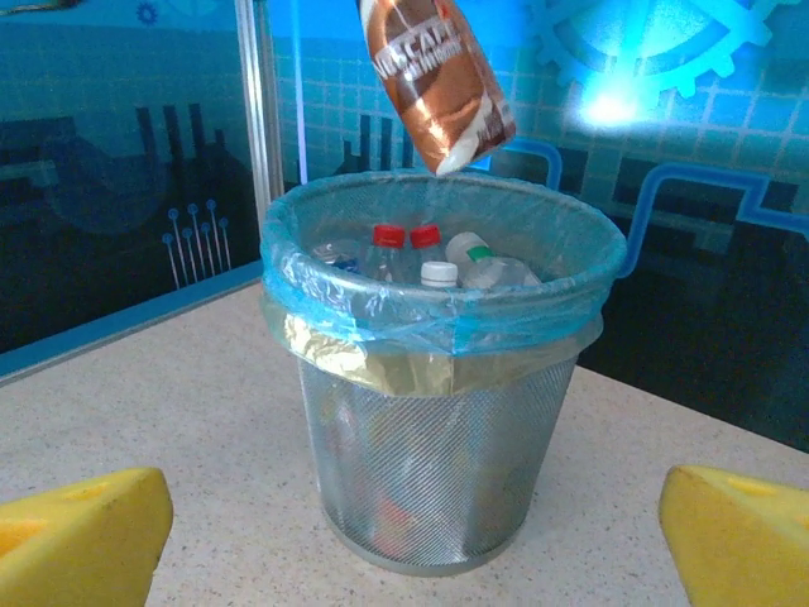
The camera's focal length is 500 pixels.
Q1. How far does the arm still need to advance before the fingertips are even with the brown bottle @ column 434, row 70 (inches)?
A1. about 8.7 inches

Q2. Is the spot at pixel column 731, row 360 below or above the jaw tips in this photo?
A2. above

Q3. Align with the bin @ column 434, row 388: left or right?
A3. right

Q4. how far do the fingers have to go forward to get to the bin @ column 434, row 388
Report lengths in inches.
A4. about 6.5 inches

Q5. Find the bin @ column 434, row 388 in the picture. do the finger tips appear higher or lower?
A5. lower

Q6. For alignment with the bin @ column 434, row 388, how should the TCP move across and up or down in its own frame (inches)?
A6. 0.5 inches to the right, then 3.7 inches down

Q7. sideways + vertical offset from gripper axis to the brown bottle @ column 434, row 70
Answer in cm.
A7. 1.2 centimetres to the right, then 7.0 centimetres up

